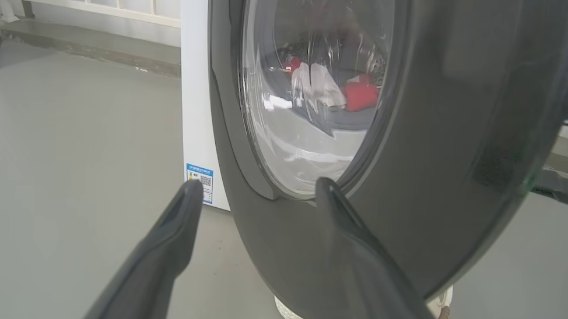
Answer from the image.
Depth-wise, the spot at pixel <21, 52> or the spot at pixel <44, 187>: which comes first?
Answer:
The spot at pixel <44, 187>
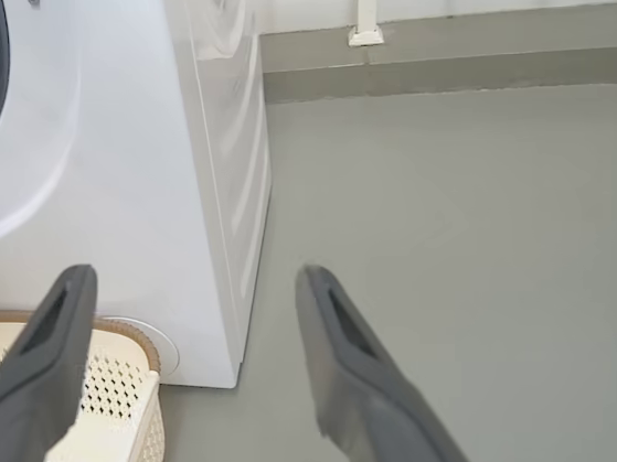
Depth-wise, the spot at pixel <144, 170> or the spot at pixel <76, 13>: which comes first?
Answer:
The spot at pixel <76, 13>
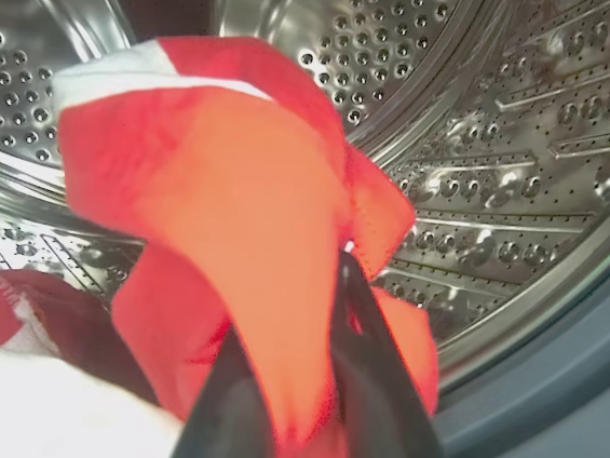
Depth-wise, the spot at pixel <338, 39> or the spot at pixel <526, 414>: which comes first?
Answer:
The spot at pixel <526, 414>
